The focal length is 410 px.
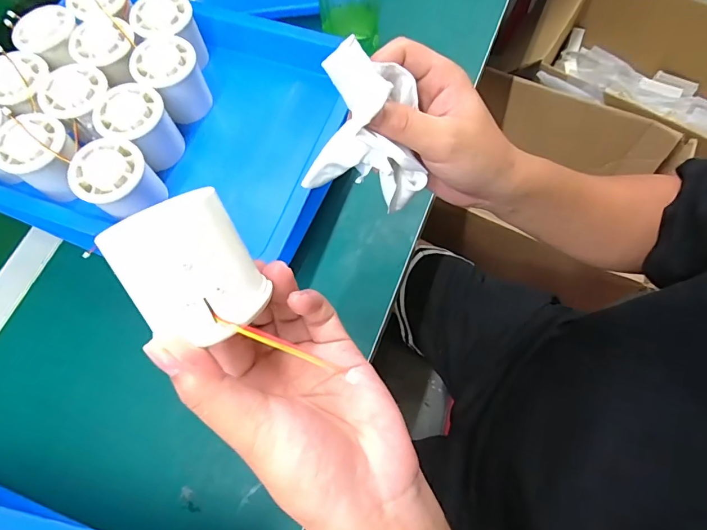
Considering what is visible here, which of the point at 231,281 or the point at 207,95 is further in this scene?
the point at 207,95

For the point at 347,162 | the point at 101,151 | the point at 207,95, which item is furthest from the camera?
the point at 207,95

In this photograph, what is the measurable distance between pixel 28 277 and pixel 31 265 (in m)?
0.013

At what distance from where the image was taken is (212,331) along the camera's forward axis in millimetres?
173

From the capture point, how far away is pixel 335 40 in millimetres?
400

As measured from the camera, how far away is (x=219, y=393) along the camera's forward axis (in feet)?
0.563

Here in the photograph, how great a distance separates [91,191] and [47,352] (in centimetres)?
20.0

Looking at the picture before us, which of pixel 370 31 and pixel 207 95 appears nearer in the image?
pixel 207 95

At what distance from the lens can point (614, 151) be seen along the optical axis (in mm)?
850

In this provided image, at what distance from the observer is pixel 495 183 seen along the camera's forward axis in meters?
0.282

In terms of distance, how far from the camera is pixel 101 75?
370 mm

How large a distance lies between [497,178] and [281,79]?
0.864ft

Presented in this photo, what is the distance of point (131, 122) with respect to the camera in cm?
34.9

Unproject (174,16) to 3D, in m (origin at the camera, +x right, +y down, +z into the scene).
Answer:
(-0.165, -0.231, 0.388)

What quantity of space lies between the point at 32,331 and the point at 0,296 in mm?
58

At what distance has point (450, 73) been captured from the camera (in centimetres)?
26.5

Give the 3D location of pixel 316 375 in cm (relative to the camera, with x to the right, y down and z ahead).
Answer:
(-2.0, 6.1, 22.9)

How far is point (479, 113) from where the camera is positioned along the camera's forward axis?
0.872 ft

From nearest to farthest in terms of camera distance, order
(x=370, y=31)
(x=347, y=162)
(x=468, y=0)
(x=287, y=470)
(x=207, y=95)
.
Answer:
(x=287, y=470), (x=347, y=162), (x=207, y=95), (x=370, y=31), (x=468, y=0)

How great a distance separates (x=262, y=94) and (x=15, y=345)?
350 millimetres

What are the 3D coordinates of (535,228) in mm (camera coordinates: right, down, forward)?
(149, -29, 335)

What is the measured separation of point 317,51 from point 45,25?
0.245 meters

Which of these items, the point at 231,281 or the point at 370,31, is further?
the point at 370,31
